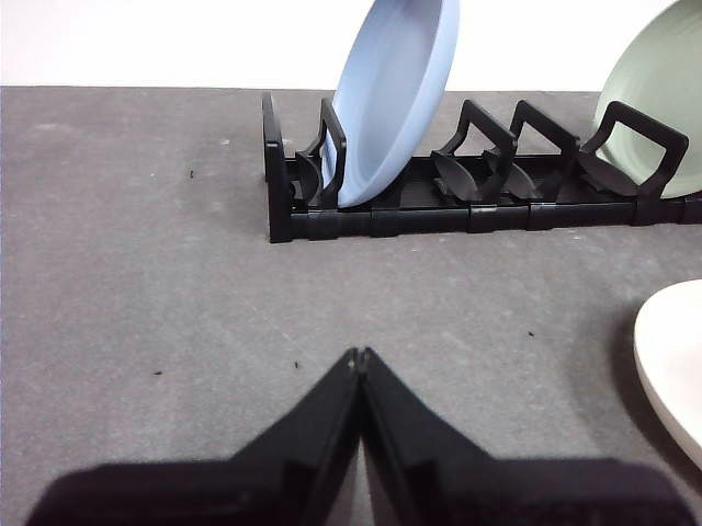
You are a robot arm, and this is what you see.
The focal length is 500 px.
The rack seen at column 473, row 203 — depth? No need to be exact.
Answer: Looking through the camera, the rack seen at column 473, row 203 is about 42 centimetres away.
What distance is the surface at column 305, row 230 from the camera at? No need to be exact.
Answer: The estimated depth of the surface at column 305, row 230 from the camera is 38 centimetres.
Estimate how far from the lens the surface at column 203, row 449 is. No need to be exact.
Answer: The surface at column 203, row 449 appears at a camera distance of 23 centimetres.
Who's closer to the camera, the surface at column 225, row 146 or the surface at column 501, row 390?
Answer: Between the surface at column 225, row 146 and the surface at column 501, row 390, the lens is nearest to the surface at column 501, row 390.
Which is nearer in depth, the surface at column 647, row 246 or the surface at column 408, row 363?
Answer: Of the surface at column 647, row 246 and the surface at column 408, row 363, the camera is closer to the surface at column 408, row 363.
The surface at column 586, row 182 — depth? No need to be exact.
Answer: Looking through the camera, the surface at column 586, row 182 is about 49 centimetres away.
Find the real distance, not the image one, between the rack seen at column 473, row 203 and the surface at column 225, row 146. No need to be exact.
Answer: As the crow flies, the rack seen at column 473, row 203 to the surface at column 225, row 146 is 27 centimetres.
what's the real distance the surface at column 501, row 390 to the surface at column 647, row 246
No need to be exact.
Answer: A straight line from the surface at column 501, row 390 to the surface at column 647, row 246 would be 23 centimetres long.
